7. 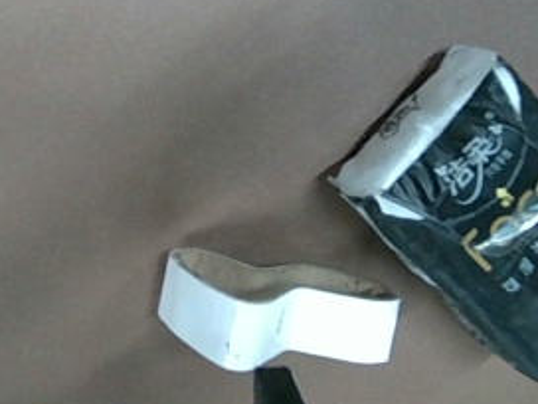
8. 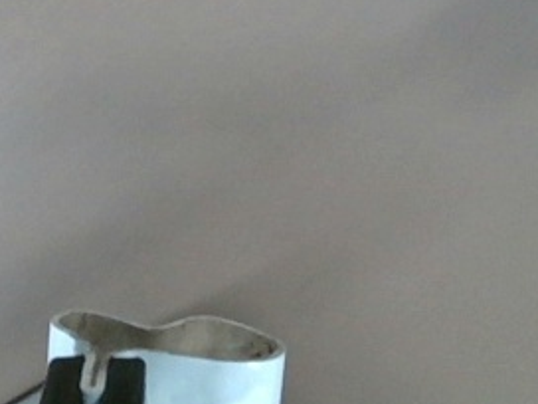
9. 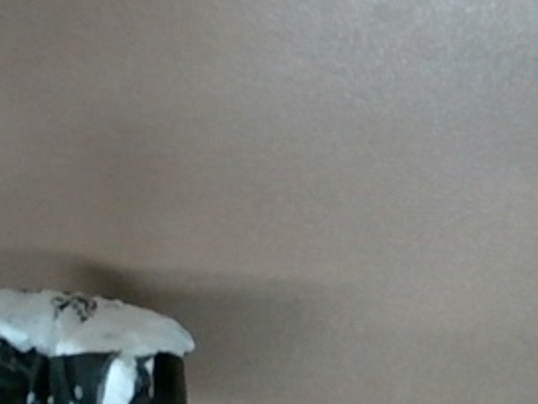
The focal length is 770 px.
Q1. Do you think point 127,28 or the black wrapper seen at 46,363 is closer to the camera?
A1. black wrapper seen at 46,363

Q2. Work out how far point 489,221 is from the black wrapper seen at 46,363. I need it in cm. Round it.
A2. 11

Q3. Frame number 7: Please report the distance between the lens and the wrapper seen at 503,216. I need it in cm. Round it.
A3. 20

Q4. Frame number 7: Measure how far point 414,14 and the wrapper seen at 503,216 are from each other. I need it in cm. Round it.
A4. 6

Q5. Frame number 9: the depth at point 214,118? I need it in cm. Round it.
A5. 17

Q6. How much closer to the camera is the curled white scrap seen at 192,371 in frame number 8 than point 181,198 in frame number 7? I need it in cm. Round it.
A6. 6

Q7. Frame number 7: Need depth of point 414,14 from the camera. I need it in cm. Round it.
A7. 21

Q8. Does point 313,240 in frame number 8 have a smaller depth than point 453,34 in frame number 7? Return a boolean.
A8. false

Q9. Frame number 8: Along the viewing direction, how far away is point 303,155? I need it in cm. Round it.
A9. 33

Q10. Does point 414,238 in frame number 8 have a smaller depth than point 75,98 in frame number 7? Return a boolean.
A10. false

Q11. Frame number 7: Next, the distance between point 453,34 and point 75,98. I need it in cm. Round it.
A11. 11

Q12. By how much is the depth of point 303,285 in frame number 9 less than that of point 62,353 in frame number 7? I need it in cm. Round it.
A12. 4

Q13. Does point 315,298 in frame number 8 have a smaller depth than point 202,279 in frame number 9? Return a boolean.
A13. false

